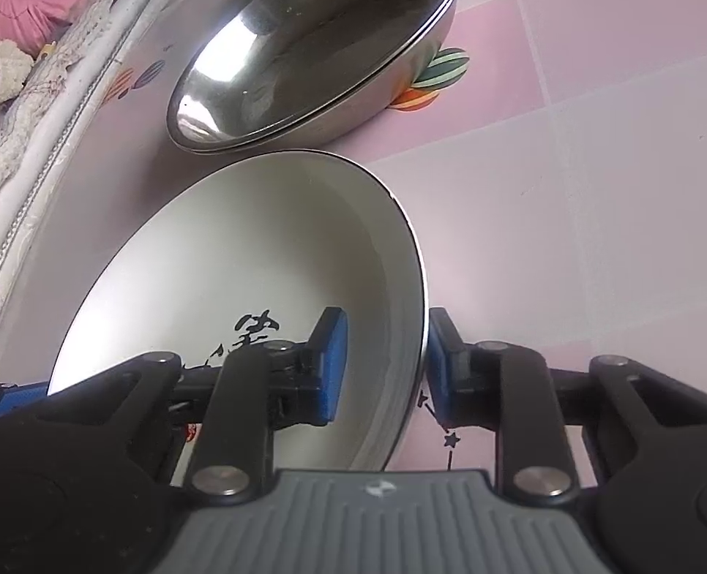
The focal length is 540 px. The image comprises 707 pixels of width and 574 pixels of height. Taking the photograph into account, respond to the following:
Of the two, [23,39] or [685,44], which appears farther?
[23,39]

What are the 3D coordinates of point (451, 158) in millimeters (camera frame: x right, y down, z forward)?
(40, -52, 215)

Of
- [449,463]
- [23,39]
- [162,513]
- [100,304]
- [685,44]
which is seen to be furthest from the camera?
[23,39]

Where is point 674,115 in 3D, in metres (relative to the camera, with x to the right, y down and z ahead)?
(0.115, -0.057, 0.165)

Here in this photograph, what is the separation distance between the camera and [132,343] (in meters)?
0.213

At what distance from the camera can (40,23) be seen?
0.757 metres

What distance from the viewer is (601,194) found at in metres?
0.169

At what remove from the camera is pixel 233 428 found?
0.074 meters

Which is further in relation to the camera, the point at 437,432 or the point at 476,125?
the point at 476,125

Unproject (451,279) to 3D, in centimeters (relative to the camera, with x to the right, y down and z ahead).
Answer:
(3.4, -0.2, 18.7)

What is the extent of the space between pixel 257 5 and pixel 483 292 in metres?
0.279

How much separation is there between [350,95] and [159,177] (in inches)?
7.07

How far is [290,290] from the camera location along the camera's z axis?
0.634ft

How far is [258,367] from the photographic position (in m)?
0.093

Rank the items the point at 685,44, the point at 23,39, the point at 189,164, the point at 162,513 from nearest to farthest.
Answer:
the point at 162,513 → the point at 685,44 → the point at 189,164 → the point at 23,39

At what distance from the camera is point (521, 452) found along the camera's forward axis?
67 millimetres

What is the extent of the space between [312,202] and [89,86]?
63.7cm

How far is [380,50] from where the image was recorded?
11.01 inches

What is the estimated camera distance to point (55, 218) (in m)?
0.419

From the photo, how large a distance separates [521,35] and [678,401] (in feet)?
0.692

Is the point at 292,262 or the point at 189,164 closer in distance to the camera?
the point at 292,262

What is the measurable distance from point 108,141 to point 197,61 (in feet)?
0.540

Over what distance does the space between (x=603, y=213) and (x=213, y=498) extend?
0.152m
